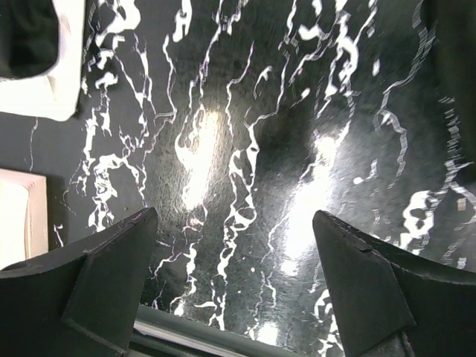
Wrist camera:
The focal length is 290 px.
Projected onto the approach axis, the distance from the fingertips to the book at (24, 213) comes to 7.6 cm.
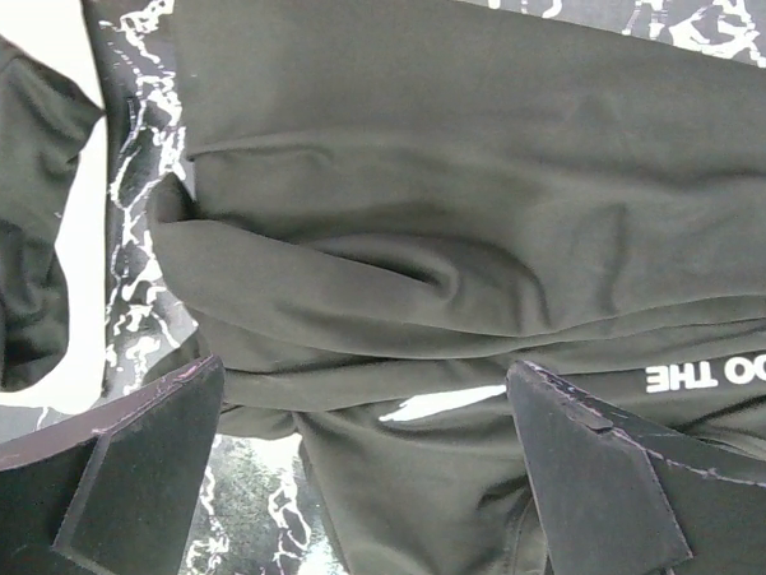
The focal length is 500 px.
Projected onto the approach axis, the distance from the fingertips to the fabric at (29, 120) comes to 14.2 cm.
